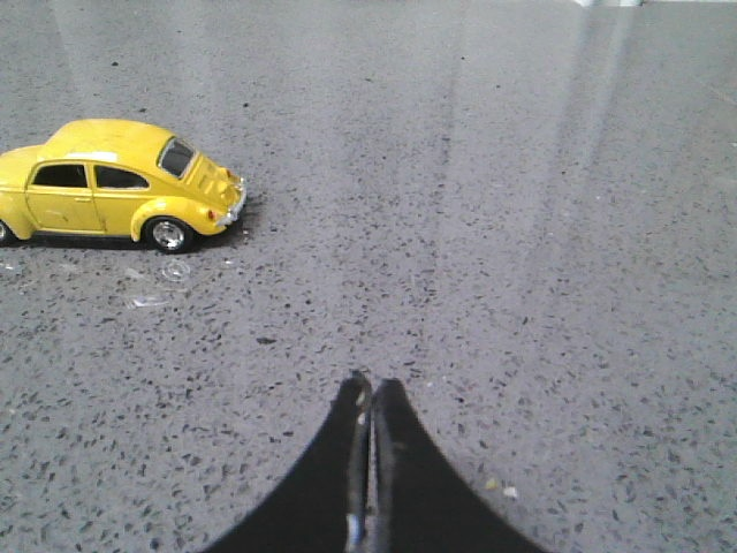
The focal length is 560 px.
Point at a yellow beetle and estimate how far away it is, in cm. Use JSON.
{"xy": [106, 177], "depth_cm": 21.0}
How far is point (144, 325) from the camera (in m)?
0.192
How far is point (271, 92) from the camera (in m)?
0.365
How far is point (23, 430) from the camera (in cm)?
15.8
